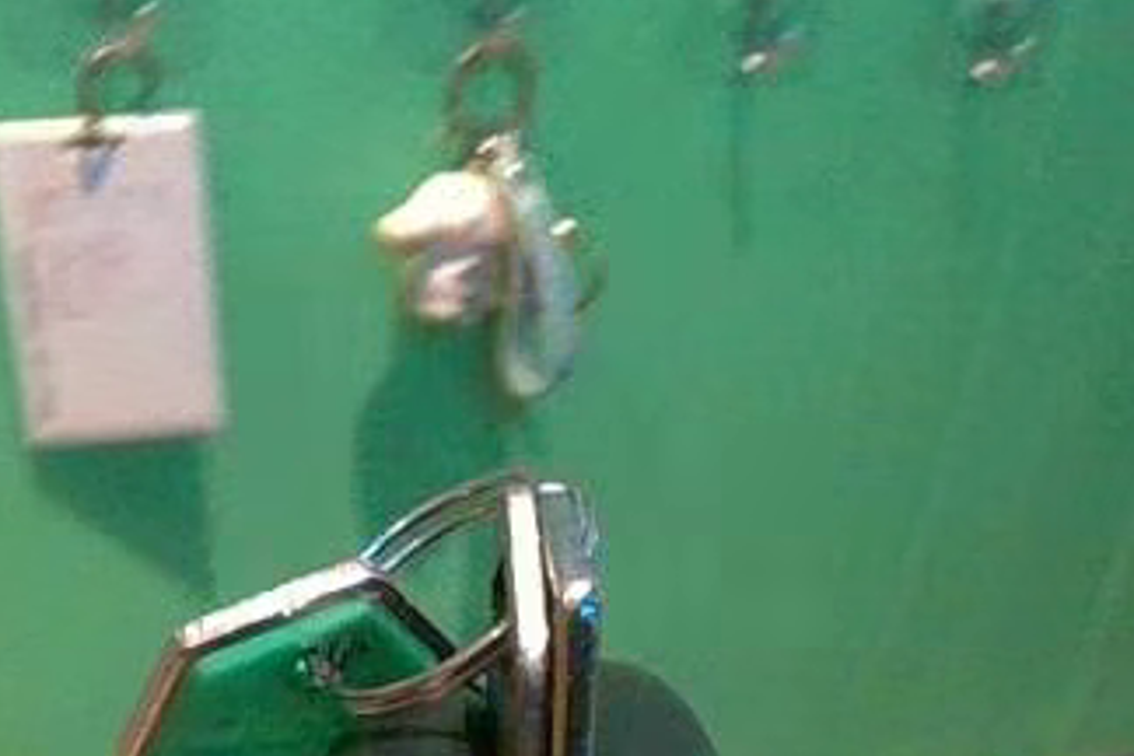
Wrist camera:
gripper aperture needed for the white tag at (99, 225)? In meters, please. About 0.045 meters across.
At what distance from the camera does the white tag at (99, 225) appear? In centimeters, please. 30.3 centimeters.
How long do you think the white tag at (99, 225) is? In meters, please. 0.064 meters, roughly.
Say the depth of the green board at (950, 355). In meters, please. I'd say 0.433 meters.
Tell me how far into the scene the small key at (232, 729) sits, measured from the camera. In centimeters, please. The depth is 9.5 centimeters.
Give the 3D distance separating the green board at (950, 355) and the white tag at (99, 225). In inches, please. I'd say 10.4 inches.
